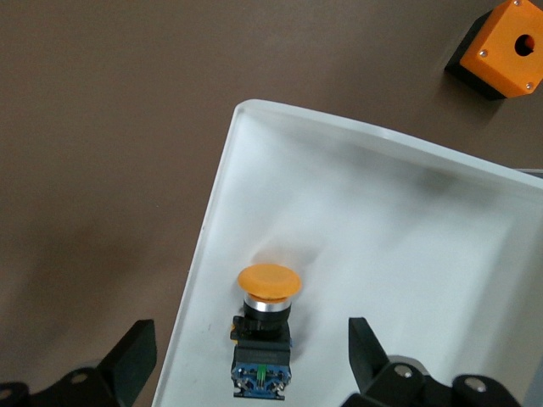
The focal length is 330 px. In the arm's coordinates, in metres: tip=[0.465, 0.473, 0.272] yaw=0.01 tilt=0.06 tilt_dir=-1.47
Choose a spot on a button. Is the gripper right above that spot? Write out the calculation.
Button: pixel (266, 327)
Going straight down, the gripper lands at: (255, 288)
Offset right in the image ≈ 0.008 m
Offset up in the image ≈ -0.026 m
Image right, in the arm's axes = (cos(yaw), sin(yaw)) = (cos(0.01), sin(0.01)) = (1.000, 0.010)
Image up, in the arm's axes = (-sin(yaw), cos(yaw)) = (-0.010, 1.000)
Move = offset right × image right + offset up × image up = 0.008 × (1.000, 0.010) + (-0.026) × (-0.010, 1.000) = (0.008, -0.026) m
Target = tip + move = (0.465, 0.473) + (0.008, -0.026) = (0.473, 0.447) m
Length of the move = √(0.008² + (-0.026)²) = 0.027 m
Lined up (within 0.02 m)? 0.027 ≥ 0.02, so no
